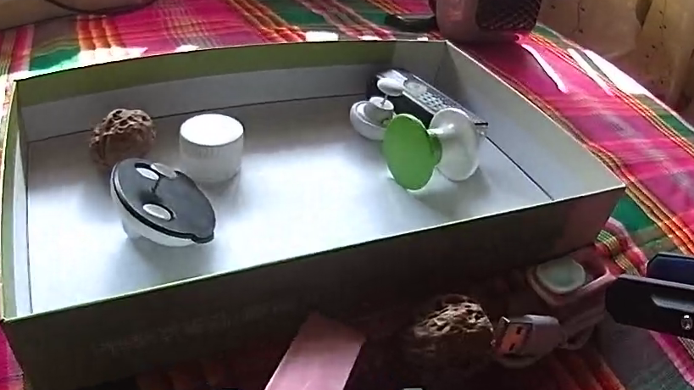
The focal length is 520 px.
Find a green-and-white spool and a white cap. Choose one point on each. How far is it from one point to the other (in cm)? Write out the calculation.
Green-and-white spool: pixel (426, 150), depth ≈ 20.9 cm
White cap: pixel (212, 146), depth ≈ 20.2 cm
Offset across the image ≈ 8.7 cm
Depth offset = 20.9 - 20.2 = 0.7 cm
Total distance = sqrt(offset across the image^2 + depth offset^2) = sqrt(8.7^2 + 0.7^2) = 8.7 cm
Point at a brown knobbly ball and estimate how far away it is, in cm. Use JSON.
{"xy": [123, 135], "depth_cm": 19.5}
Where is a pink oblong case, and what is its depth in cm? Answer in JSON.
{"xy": [308, 387], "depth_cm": 12.6}
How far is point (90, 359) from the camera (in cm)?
13.3
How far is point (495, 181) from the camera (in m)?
0.246
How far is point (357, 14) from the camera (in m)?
0.413
